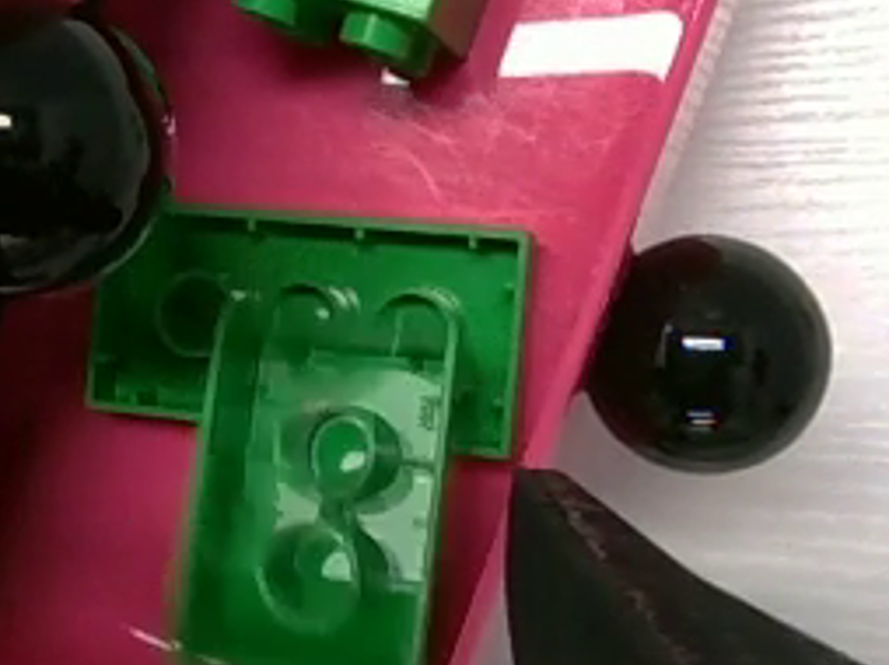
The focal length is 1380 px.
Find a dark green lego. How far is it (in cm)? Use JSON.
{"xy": [306, 589], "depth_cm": 18.3}
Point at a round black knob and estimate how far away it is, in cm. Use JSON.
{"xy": [708, 372], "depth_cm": 16.4}
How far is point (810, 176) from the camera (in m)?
0.255
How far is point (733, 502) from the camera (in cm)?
26.0
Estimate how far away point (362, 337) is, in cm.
19.5
